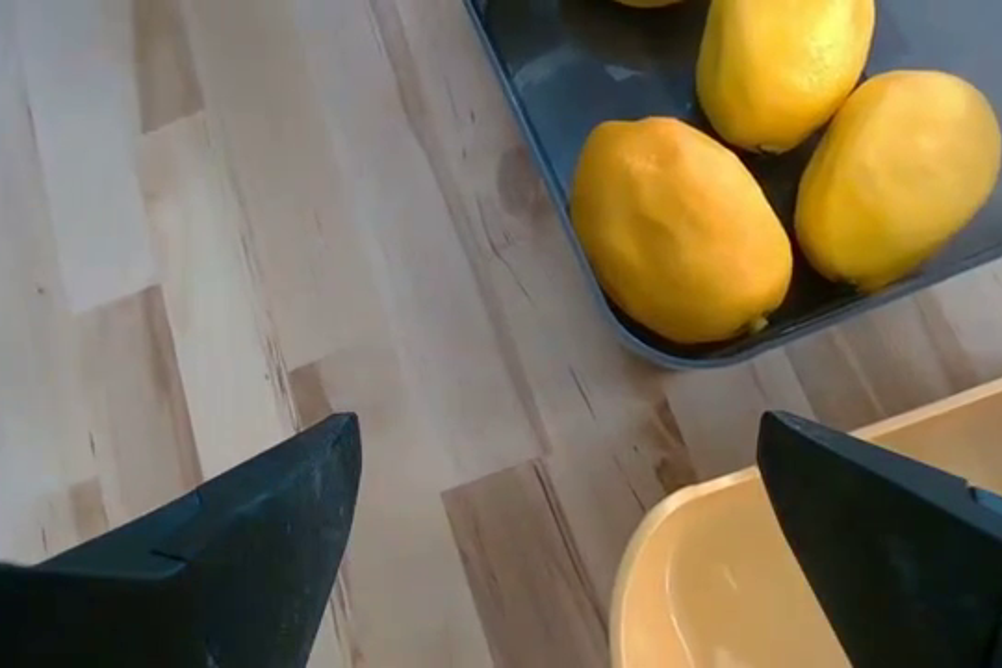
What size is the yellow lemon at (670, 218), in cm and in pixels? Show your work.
Actual size ≈ 7.3 cm
Edges: (617, 122), (735, 334)
Size in the image = √((735 − 617)² + (334 − 122)²) = 243 px
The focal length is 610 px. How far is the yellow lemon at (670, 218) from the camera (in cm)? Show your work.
Distance = focal length × actual size / size in the image = 610 × 7.3 / 243 = 18.3 cm
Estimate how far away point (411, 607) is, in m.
0.213
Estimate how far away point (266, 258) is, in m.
0.245
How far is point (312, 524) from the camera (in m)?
0.086
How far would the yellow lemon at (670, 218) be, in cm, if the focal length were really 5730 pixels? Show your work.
Distance = focal length × actual size / size in the image = 5730 × 7.3 / 243 = 172.1 cm
